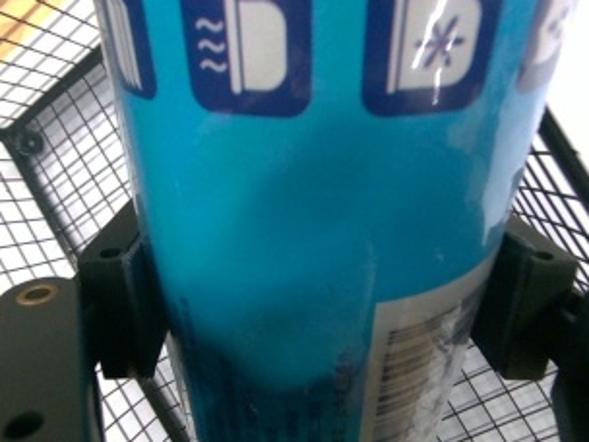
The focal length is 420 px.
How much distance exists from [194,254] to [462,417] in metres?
0.187

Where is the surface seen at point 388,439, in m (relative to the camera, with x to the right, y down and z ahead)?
(0.018, 0.042, 0.080)

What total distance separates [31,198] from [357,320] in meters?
0.241

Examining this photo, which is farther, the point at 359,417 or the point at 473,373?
the point at 473,373

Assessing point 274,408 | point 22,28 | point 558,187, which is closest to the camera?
point 274,408

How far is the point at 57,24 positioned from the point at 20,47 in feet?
0.085

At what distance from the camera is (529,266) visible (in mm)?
78

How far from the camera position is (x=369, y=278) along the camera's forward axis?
0.201 feet

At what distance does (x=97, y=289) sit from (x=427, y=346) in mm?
59

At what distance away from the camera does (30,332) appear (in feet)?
0.204

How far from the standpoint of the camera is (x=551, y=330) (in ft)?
0.265

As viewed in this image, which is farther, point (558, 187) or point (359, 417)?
point (558, 187)

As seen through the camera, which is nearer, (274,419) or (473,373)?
(274,419)

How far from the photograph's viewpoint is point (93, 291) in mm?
76

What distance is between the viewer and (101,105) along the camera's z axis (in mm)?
225

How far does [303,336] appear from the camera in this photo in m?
0.066

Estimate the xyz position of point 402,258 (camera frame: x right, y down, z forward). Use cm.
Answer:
(1.5, 0.5, 6.1)

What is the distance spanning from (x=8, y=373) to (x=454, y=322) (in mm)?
69

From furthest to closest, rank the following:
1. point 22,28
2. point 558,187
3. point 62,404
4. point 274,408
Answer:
point 22,28
point 558,187
point 274,408
point 62,404

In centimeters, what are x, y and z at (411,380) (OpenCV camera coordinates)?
(2.1, 2.8, 7.4)

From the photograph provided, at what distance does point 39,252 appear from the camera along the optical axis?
23.8 cm

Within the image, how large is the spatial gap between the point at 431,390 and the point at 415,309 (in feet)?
0.077

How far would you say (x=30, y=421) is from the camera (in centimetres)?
5.0
